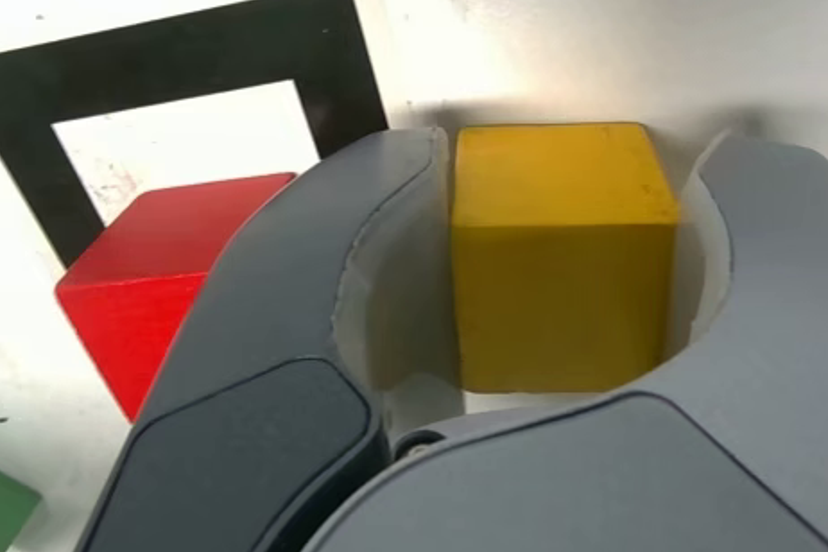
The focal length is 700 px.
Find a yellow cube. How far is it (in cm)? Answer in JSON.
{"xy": [565, 215], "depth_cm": 12.0}
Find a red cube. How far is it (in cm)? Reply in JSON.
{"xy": [126, 296], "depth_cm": 13.8}
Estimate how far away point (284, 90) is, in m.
0.156
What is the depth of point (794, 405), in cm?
6.1
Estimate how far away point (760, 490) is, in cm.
5.5
